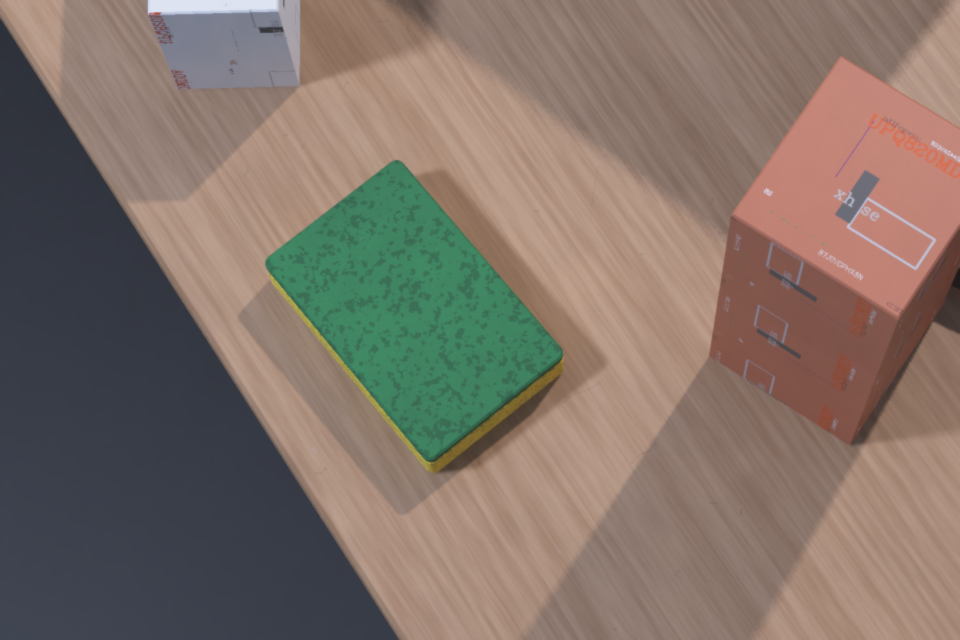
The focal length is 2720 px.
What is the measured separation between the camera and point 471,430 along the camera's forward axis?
112.9 cm

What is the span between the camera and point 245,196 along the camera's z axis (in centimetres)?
118.7

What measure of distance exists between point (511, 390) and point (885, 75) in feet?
0.727

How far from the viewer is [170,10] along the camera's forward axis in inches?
44.07

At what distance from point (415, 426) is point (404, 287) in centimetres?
6.0

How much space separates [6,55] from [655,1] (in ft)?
3.402

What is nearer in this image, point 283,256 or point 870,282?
point 870,282

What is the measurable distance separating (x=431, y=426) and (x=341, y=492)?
2.05 inches

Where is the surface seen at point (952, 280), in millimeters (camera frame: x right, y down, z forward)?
(194, -16, 1121)

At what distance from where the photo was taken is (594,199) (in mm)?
1181

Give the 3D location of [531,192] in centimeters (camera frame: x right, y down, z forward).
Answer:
(2.2, -5.5, 118.3)

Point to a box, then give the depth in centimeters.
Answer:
[841,251], 97.0 centimeters

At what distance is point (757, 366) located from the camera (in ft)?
3.695

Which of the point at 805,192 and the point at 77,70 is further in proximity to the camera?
the point at 77,70

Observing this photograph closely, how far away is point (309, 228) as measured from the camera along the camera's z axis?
1154 mm

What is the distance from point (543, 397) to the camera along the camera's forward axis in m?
1.157

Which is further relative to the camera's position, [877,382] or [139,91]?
[139,91]

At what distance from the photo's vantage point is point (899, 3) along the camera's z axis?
120.0cm
